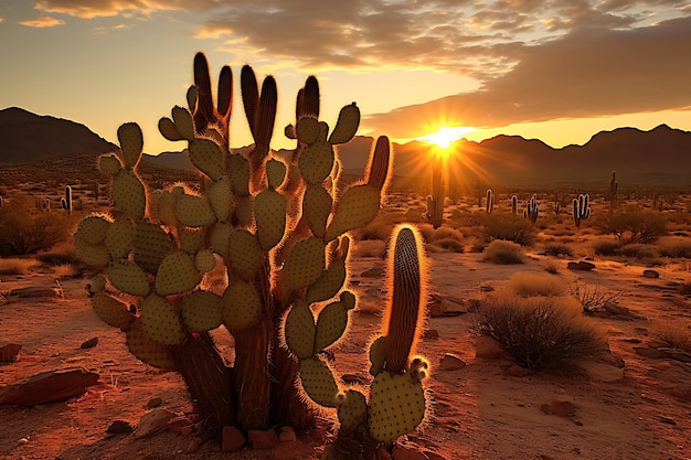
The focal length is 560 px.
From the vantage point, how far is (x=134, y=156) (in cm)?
473

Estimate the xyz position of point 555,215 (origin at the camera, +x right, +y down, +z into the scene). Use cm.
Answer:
(1255, -86, 3322)

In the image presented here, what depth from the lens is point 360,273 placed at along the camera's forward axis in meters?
14.5

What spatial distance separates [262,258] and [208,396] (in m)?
1.39

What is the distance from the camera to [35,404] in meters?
5.93

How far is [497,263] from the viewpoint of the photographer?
1627 centimetres

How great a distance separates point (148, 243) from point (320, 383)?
189 cm

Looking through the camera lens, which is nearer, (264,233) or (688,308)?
(264,233)

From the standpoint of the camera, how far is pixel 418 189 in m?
70.4

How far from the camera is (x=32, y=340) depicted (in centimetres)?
847

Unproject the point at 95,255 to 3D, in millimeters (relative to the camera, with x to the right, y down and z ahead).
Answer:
(-2095, 213, 4664)

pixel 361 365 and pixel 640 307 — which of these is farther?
pixel 640 307

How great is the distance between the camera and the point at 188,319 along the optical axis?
436cm

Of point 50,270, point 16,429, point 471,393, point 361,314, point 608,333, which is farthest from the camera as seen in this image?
point 50,270

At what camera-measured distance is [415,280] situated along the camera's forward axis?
3576mm

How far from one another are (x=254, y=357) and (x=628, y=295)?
957 cm

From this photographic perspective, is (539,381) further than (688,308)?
No

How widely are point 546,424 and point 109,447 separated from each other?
4198 millimetres

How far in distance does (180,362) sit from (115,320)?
646 millimetres

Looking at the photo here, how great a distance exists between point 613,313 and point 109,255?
28.3 ft

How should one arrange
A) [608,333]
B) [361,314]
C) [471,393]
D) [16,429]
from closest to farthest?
[16,429]
[471,393]
[608,333]
[361,314]

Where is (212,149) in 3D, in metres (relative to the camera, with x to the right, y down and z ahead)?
(-1.05, -0.63, 4.38)

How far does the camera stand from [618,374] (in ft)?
22.7
